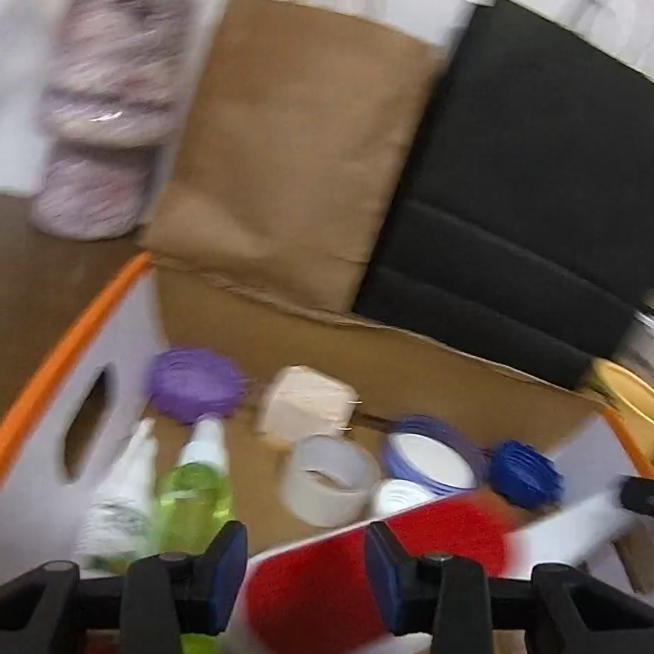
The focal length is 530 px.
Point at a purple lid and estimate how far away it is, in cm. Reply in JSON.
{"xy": [192, 380], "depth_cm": 28.3}
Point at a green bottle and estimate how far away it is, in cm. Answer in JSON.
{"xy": [196, 504], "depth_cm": 21.1}
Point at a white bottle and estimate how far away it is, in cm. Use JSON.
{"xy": [113, 539], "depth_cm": 17.8}
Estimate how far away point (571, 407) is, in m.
0.338
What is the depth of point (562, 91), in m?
0.332
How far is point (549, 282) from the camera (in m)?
0.416
